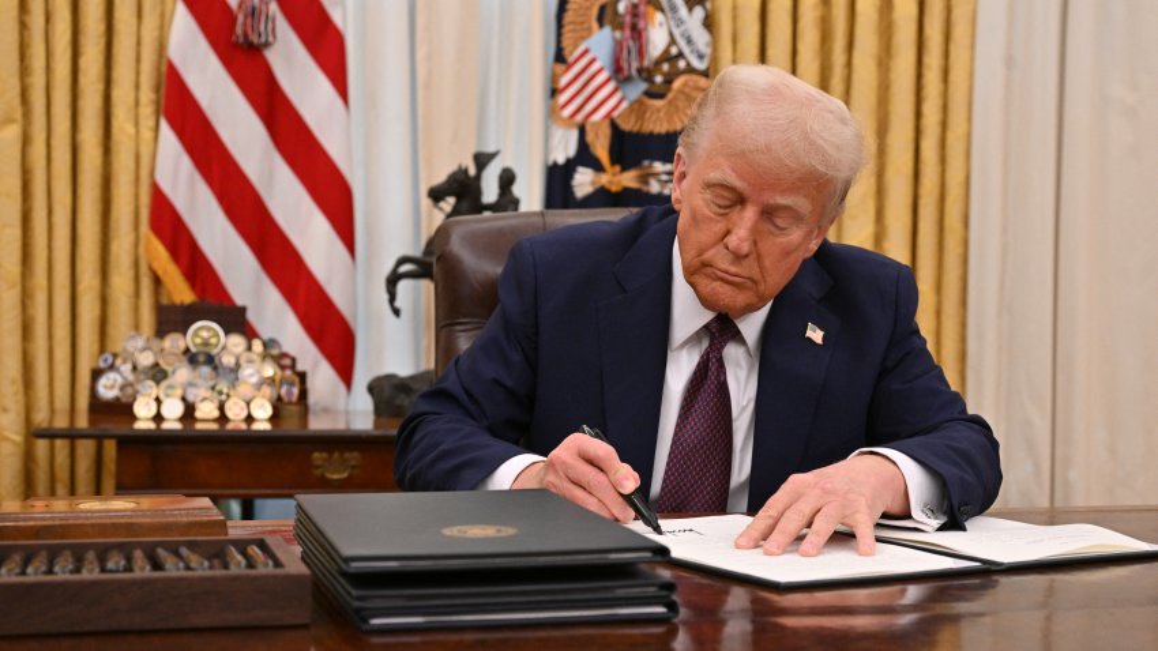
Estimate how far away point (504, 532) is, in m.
1.17
